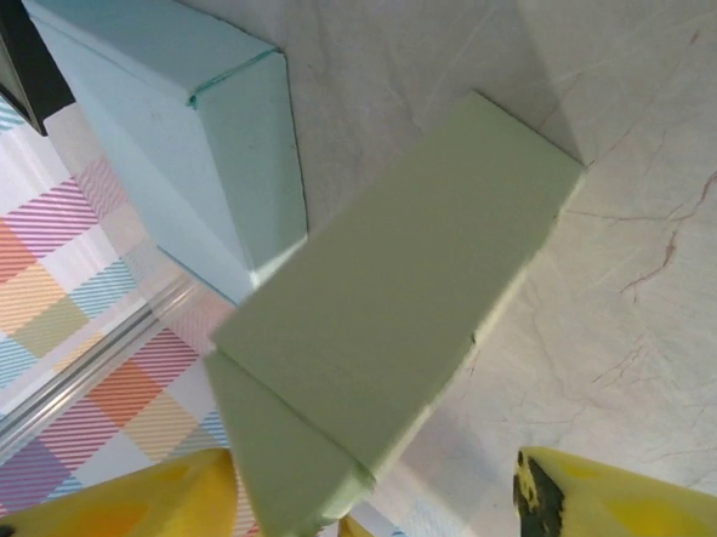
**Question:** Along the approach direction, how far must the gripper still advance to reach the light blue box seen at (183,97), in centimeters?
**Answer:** Moving straight along its axis, the tool tip reaches the level of the light blue box seen at (183,97) after 10.3 centimeters.

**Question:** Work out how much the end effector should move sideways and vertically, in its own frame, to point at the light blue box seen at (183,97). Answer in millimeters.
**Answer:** To line the gripper up with the light blue box seen at (183,97) in its own frame, it should move 63 millimeters to the left and 61 millimeters up.

